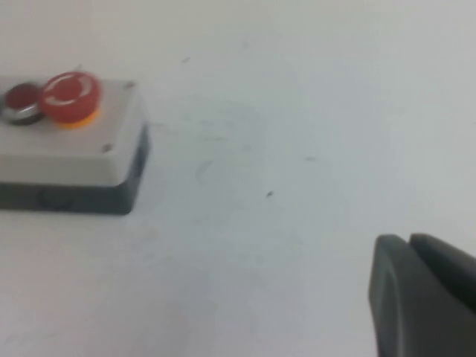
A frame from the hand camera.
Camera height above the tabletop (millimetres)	280
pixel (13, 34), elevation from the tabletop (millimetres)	0
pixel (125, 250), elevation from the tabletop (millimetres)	0
